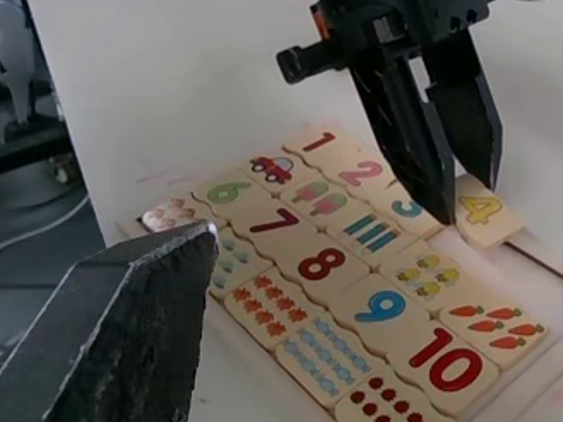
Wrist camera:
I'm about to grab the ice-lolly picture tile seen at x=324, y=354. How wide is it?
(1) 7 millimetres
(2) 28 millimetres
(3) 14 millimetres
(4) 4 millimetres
2
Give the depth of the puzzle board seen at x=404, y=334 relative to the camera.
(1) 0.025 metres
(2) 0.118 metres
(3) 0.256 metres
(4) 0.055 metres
3
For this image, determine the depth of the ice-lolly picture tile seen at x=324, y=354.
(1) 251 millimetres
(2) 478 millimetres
1
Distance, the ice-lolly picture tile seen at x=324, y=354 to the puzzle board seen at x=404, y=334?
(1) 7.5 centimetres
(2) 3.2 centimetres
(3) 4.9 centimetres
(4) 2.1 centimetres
2
